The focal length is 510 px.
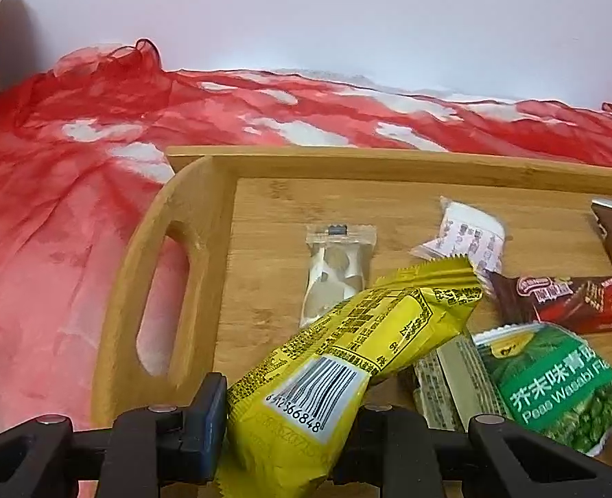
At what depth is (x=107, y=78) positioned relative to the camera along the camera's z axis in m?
0.506

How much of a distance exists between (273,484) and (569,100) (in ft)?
2.053

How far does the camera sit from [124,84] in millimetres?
494

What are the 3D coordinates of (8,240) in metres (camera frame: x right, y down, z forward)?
(-0.171, -0.006, 0.261)

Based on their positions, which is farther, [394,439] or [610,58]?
[610,58]

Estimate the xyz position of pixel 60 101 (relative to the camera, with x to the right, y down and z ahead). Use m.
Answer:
(-0.247, -0.152, 0.463)

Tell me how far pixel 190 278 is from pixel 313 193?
96 mm

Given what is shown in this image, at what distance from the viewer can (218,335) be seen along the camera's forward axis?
0.205 meters

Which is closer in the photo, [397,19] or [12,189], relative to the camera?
[12,189]

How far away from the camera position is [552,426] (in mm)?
157

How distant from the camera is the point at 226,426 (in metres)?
0.112

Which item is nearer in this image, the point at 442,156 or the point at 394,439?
the point at 394,439

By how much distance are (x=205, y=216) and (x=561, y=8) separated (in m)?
0.508

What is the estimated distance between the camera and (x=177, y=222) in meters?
0.226

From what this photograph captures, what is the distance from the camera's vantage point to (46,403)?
179 millimetres

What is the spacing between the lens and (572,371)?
0.538 feet

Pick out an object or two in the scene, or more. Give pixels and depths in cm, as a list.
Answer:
- bamboo tray (140, 268): 18.8 cm
- yellow packet (346, 358): 11.2 cm
- green wasabi pea packet (558, 385): 16.4 cm

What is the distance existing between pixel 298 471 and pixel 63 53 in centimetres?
60.5
